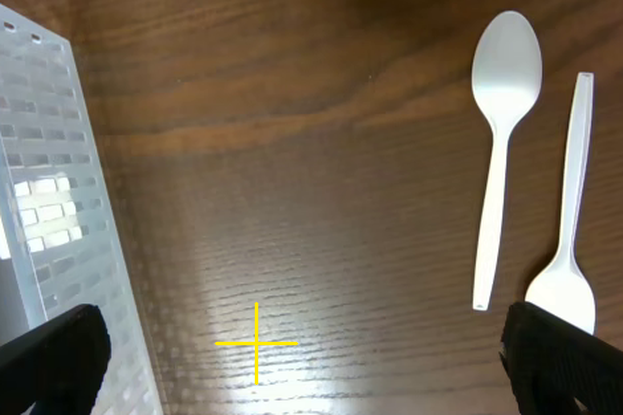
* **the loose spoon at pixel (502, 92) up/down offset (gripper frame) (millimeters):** up 18
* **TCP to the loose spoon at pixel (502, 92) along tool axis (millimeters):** 165
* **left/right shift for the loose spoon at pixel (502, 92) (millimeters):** right 113
